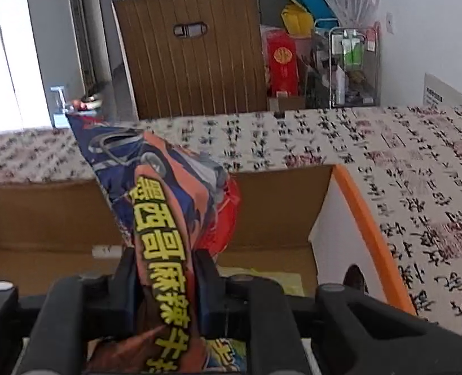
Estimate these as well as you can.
Input: Depth estimate for the red-blue bag located at (165, 204), please. Give it in centimetres. Roughly is fine. Leave out the unit.
Output: 12
Input: What's the z-distance of the point at (95, 7) from the camera, in centimetres? Roughly is fine. Leave out the unit.
Output: 358
Input: Which lies at a shorter distance from the camera: the point at (305, 8) or the point at (419, 327)?
Output: point at (419, 327)
Input: What's the range from the camera to the point at (429, 12), in centimetres? Roughly is fine. Leave out the unit.
Output: 129
Input: Range to the point at (149, 355), in centimetres? Roughly is fine. Leave out the unit.
Output: 10
